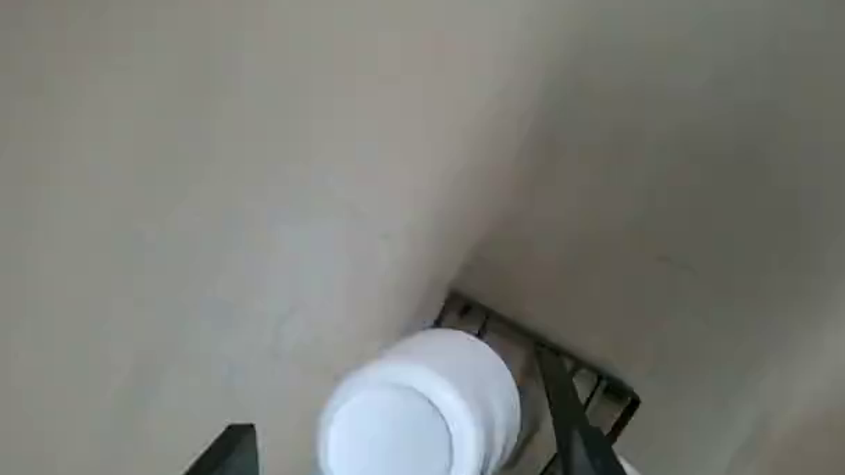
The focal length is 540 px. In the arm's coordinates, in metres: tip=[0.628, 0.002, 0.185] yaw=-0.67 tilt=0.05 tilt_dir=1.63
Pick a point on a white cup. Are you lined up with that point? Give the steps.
White cup: pixel (417, 428)
Going straight down, the gripper lands at: (425, 407)
Offset right in the image ~ -0.002 m
Offset up in the image ~ -0.007 m
Image right, in the arm's axes = (cos(yaw), sin(yaw)) = (cos(-0.67), sin(-0.67)) = (0.784, -0.621)
Image up, in the arm's axes = (-sin(yaw), cos(yaw)) = (0.621, 0.784)
Move = offset right * image right + offset up * image up = -0.002 * (0.784, -0.621) + (-0.007) * (0.621, 0.784) = (-0.006, -0.004) m
Target = tip + move = (0.628, 0.002) + (-0.006, -0.004) = (0.622, -0.002) m
Distance to move = sqrt((-0.006)**2 + (-0.004)**2) = 0.007 m
Lined up (within 0.02 m)? 0.007 < 0.02, so yes
